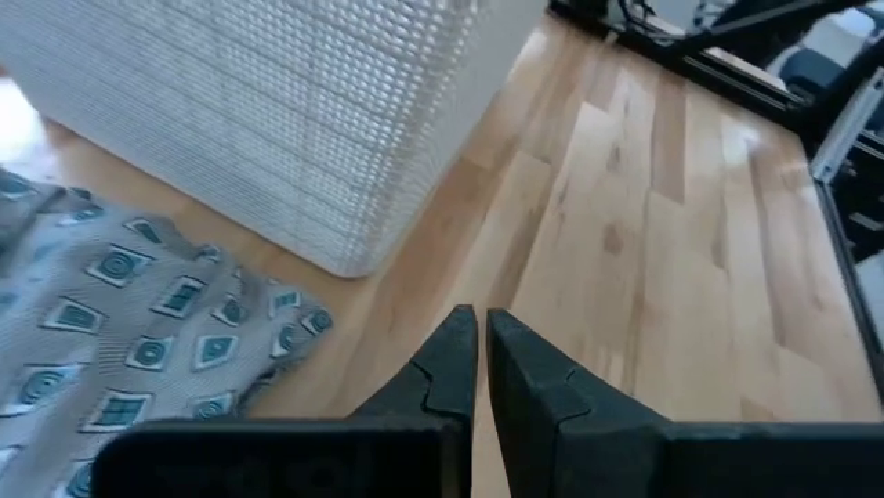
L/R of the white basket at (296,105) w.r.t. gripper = left
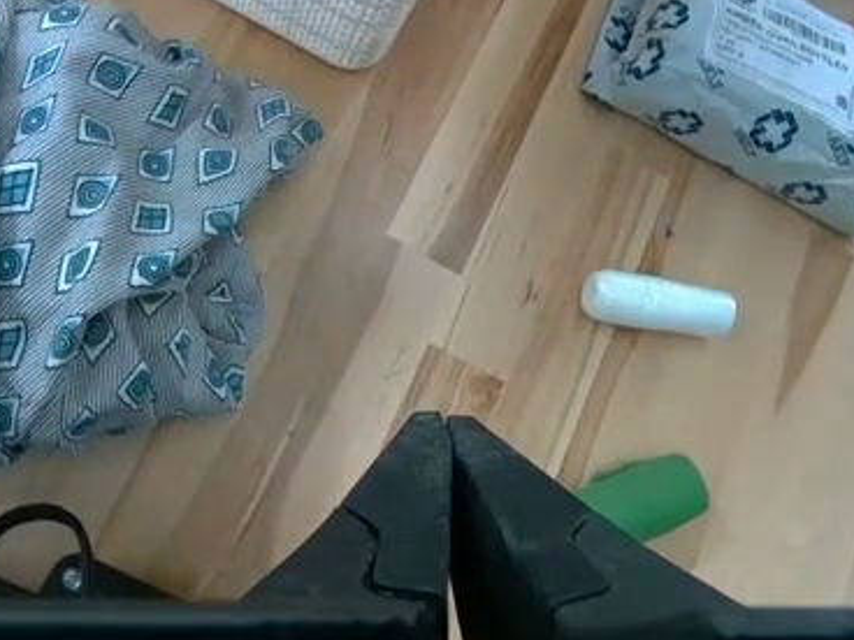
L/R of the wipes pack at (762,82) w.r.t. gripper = right
